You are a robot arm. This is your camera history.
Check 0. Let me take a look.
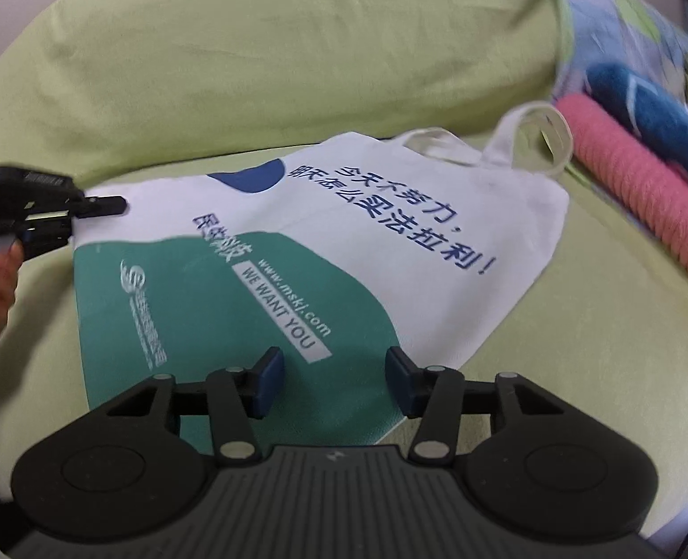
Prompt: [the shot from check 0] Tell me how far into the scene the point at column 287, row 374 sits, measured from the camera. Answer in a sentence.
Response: The distance from the camera to the point at column 287, row 374 is 14.3 centimetres.

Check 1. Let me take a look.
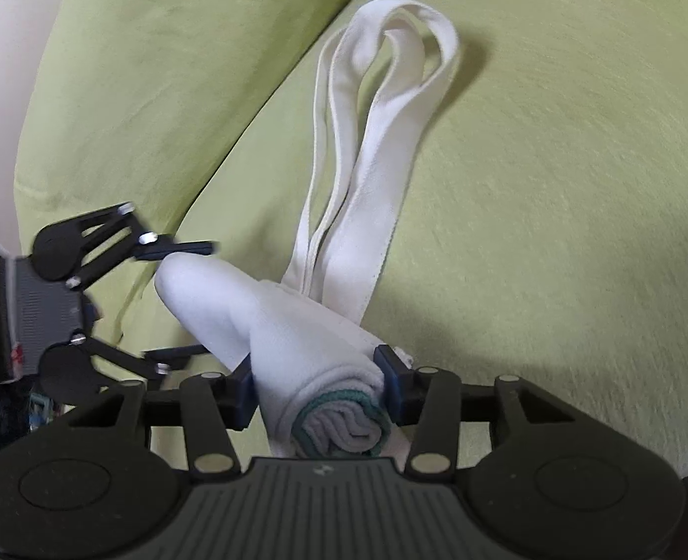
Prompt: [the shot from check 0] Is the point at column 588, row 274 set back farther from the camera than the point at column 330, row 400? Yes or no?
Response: Yes.

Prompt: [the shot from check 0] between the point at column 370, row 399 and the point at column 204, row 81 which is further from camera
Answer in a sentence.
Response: Of the point at column 370, row 399 and the point at column 204, row 81, the one sitting further away is the point at column 204, row 81.

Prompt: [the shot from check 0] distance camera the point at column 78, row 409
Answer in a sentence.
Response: The point at column 78, row 409 is at a depth of 13.8 centimetres.

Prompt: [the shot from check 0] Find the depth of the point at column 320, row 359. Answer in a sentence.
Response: Relative to the camera, the point at column 320, row 359 sits at a depth of 15.0 centimetres.

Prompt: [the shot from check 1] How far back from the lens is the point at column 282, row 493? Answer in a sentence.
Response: The point at column 282, row 493 lies at roughly 5.1 centimetres from the camera.

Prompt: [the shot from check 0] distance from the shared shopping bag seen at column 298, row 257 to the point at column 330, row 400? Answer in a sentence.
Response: The real-world distance between the shared shopping bag seen at column 298, row 257 and the point at column 330, row 400 is approximately 8.1 centimetres.

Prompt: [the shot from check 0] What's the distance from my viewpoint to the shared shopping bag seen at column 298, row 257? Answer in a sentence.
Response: The z-distance from the camera to the shared shopping bag seen at column 298, row 257 is 18.3 centimetres.

